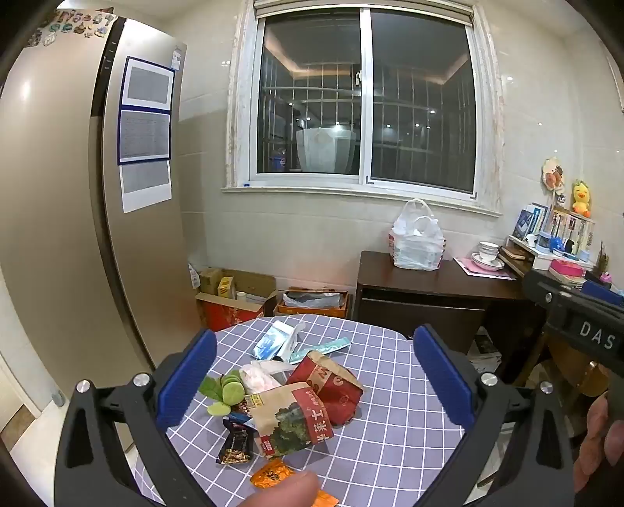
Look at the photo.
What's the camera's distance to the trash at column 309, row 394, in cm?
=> Approximately 29.1 cm
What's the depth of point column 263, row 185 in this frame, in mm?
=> Approximately 1314 mm
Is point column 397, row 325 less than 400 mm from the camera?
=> No
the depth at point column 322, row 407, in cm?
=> Approximately 27.4 cm
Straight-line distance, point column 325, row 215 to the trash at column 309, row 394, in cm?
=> Approximately 106.1 cm
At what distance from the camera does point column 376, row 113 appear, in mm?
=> Approximately 1098 mm
